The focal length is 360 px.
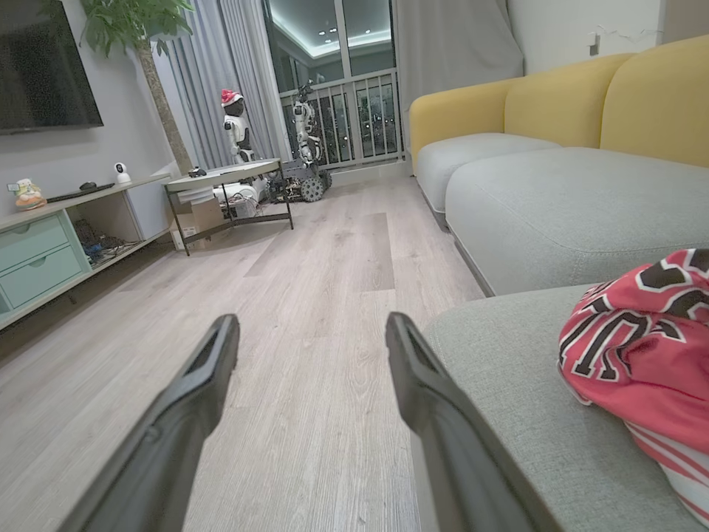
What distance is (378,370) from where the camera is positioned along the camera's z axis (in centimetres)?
98.4

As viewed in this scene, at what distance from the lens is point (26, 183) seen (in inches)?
63.78

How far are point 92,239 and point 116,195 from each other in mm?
300

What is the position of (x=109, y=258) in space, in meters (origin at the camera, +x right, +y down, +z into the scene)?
(-1.323, -0.041, 1.853)

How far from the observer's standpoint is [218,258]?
2150 mm

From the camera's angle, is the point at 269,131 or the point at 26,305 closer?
the point at 26,305

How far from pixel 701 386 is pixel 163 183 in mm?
2587

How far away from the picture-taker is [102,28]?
7.497 feet

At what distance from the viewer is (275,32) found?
3694mm

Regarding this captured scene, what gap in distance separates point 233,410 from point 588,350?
843 mm

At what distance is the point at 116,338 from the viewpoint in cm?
137.7

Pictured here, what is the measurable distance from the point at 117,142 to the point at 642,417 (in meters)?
2.993

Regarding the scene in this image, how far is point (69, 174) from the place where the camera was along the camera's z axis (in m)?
1.996

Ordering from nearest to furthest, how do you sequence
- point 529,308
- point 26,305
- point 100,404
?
point 529,308
point 100,404
point 26,305

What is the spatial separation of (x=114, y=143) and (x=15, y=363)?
168.3 centimetres

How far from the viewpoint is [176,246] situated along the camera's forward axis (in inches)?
99.68

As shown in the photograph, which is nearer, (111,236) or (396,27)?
(111,236)

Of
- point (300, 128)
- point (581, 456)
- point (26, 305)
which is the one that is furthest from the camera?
point (300, 128)

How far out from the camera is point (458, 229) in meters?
1.511

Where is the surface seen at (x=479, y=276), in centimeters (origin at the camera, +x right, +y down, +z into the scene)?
(39.8, 3.5, 124.3)

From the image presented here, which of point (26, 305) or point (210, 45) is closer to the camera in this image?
point (26, 305)

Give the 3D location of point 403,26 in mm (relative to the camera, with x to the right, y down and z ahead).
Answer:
(428, -2096, 3278)

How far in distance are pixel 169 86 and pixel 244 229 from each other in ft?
5.185
